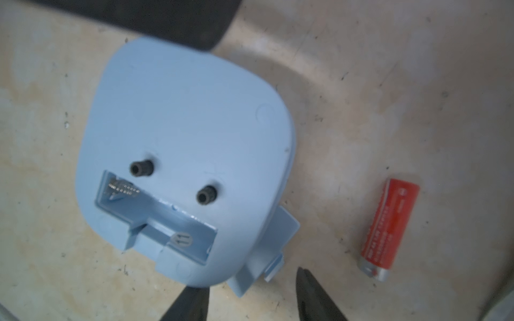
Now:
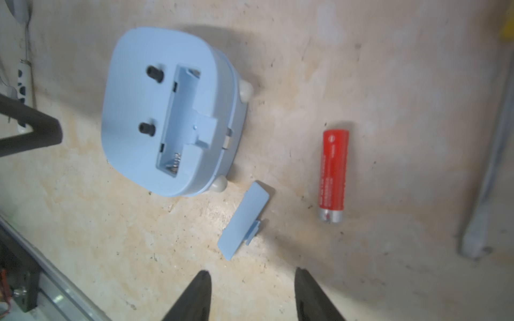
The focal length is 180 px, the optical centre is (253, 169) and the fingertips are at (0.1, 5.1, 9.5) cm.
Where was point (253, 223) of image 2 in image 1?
[278, 256]
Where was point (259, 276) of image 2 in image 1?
[268, 314]
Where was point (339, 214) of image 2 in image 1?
[386, 273]
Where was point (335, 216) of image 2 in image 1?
[382, 274]
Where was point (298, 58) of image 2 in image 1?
[376, 82]
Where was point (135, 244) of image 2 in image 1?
[95, 247]
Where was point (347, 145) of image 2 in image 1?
[414, 201]
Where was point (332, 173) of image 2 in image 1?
[393, 229]
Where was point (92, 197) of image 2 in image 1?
[29, 170]
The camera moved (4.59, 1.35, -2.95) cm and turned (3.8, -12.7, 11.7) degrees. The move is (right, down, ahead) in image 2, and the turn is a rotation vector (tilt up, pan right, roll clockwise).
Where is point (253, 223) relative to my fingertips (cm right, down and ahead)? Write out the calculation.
In image 1: (278, 256)
Lens distortion: small
With the camera's turn undone = (278, 256) rotated by (-3.8, 12.7, -11.7) degrees = (343, 266)
Disparity in x = 343 − 253 = 90 px
Pixels from centre = 343 − 253 = 90 px
Depth = (focal length × move right − pixels from centre × move ahead) ÷ disparity = (180 × 4.59 − 90 × (-2.95)) ÷ 90 = (826.2 − (-265.5)) ÷ 90 = 1091.7 ÷ 90 = 12.1 cm
Right of the camera ≈ 0.0 cm
Down from the camera ≈ 3.4 cm
Offset = (right, down, depth) − fingertips = (0.0, 3.4, 12.1) − (0.1, 5.1, 9.5) = (-0.1, -1.7, 2.6) cm
Would the fingertips close on that exact spot? no
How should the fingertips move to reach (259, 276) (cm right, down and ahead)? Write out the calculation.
In image 1: (268, 314)
Lens distortion: small
With the camera's turn undone = (268, 314) rotated by (-3.8, 12.7, -11.7) degrees = (347, 334)
Disparity in x = 347 − 259 = 88 px
Pixels from centre = 347 − 253 = 94 px
Depth = (focal length × move right − pixels from centre × move ahead) ÷ disparity = (180 × 4.59 − 94 × (-2.95)) ÷ 88 = (826.2 − (-277.3)) ÷ 88 = 1103.5 ÷ 88 = 12.5 cm
Right of the camera ≈ 0.4 cm
Down from the camera ≈ 6.9 cm
Offset = (right, down, depth) − fingertips = (0.4, 6.9, 12.5) − (0.1, 5.1, 9.5) = (0.3, 1.8, 3.0) cm
Would the fingertips close on that exact spot? no
